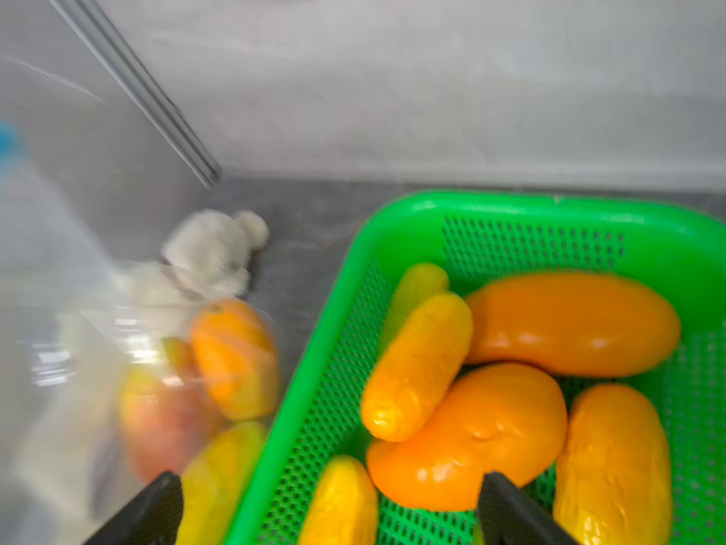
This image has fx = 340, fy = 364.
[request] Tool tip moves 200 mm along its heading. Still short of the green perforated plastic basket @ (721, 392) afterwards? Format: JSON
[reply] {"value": false}
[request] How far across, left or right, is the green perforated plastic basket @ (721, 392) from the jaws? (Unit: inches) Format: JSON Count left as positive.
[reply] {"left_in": -8.6}
